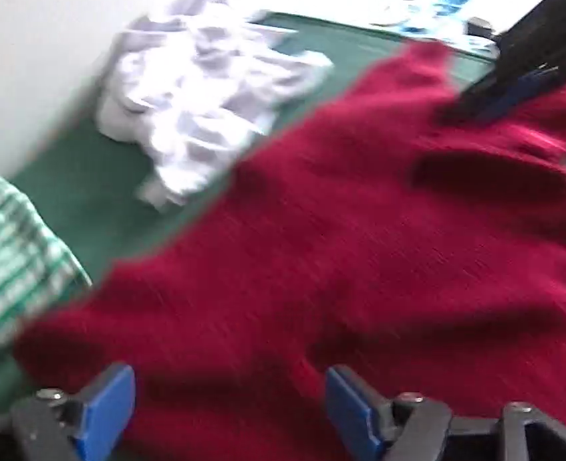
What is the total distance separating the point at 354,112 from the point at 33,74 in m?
0.35

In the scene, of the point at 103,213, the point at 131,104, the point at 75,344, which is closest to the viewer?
the point at 75,344

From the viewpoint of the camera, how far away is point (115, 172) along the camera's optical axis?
1.515ft

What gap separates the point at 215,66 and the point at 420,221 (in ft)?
1.00

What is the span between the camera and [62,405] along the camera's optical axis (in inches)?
3.55

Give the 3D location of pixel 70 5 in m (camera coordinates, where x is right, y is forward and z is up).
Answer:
(-0.230, 0.479, 0.255)

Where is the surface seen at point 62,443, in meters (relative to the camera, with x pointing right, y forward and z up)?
(-0.037, 0.073, -0.036)

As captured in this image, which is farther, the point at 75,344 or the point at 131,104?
the point at 131,104

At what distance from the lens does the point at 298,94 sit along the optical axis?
19.28 inches

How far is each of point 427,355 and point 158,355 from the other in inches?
6.10

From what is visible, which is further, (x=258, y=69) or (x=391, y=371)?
(x=258, y=69)

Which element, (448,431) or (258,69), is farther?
(258,69)

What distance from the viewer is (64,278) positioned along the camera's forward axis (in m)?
0.34

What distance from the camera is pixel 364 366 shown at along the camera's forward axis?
268mm

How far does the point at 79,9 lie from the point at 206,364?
1.431 feet

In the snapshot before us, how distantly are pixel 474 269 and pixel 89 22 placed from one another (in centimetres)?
47.6

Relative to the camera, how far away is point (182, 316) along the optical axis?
29.2 cm

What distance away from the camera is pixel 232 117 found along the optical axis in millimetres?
466

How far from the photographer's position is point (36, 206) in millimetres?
447

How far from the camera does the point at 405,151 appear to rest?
0.38 meters

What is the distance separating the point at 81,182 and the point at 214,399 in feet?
0.97

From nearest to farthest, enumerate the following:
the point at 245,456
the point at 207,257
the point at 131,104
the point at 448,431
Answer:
the point at 448,431, the point at 245,456, the point at 207,257, the point at 131,104

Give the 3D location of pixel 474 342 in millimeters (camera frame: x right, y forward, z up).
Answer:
(114, 275, -64)
